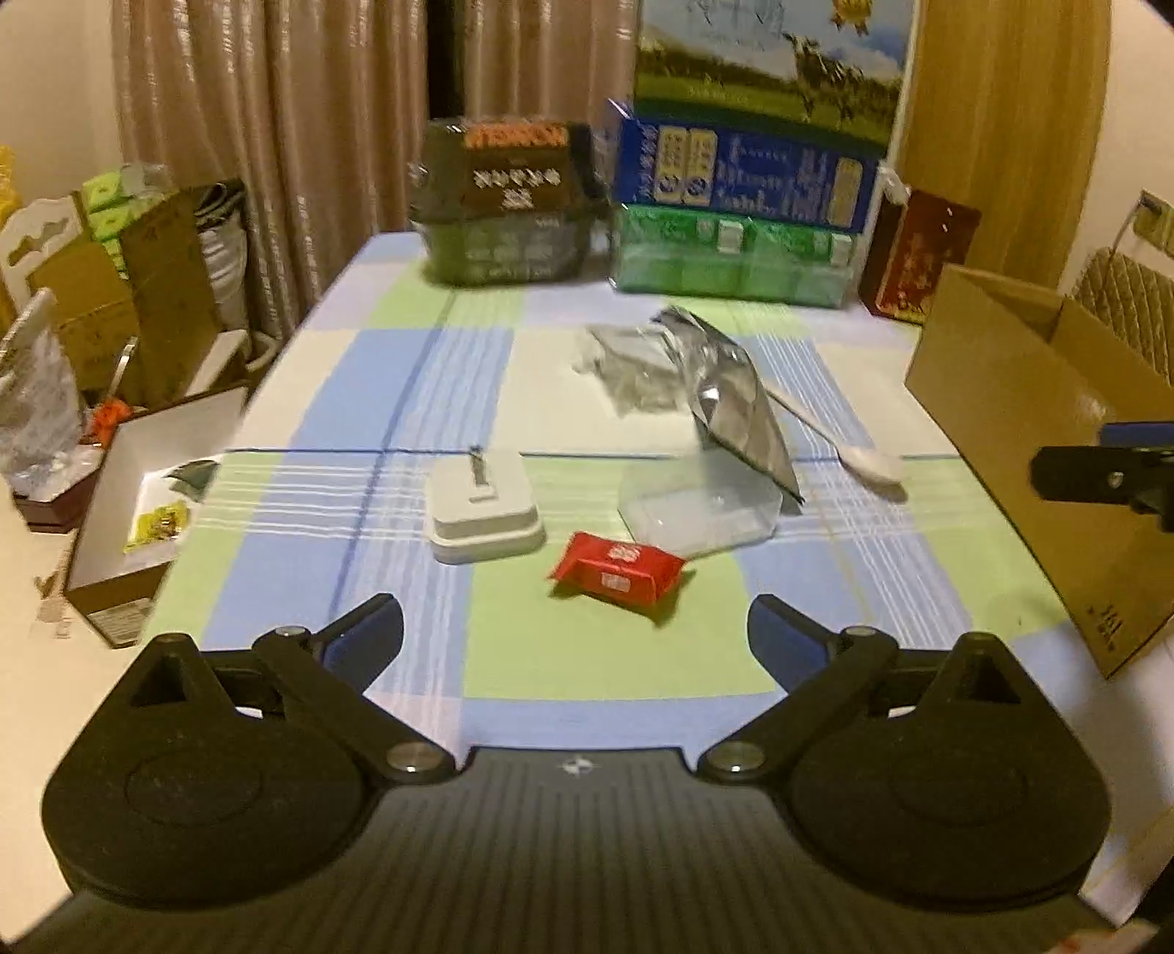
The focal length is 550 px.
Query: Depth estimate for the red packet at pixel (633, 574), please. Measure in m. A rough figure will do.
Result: About 0.25 meters
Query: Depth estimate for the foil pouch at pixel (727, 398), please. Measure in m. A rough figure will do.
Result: About 0.32 meters
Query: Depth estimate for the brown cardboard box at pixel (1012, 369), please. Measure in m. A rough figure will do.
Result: About 0.31 meters
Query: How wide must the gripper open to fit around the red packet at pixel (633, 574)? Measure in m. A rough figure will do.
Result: About 0.03 meters
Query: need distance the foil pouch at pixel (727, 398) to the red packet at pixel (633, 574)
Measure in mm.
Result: About 128 millimeters
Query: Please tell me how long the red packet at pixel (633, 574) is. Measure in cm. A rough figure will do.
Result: About 6 centimeters
